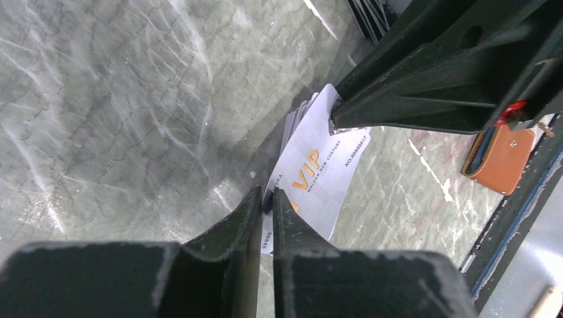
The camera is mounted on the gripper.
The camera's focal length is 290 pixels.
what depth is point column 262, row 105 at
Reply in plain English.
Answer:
In this image, the depth of point column 262, row 105 is roughly 0.169 m.
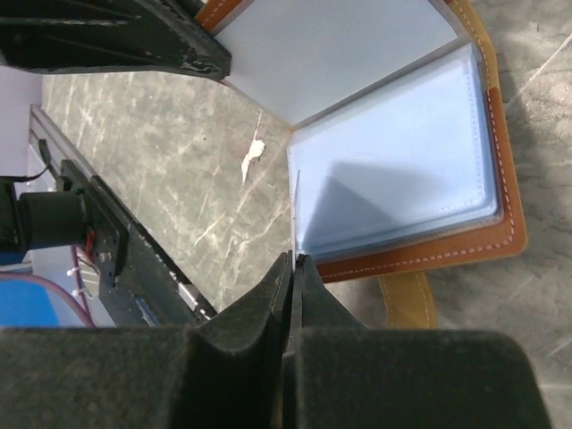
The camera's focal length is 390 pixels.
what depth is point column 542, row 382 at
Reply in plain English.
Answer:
In this image, the depth of point column 542, row 382 is roughly 0.137 m.
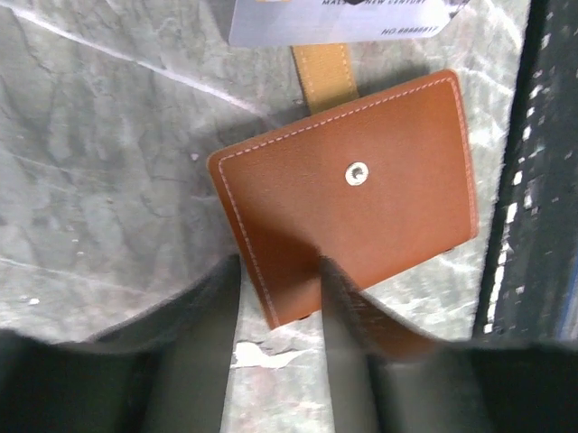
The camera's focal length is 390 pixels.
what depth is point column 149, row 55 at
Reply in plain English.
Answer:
In this image, the depth of point column 149, row 55 is roughly 0.128 m.
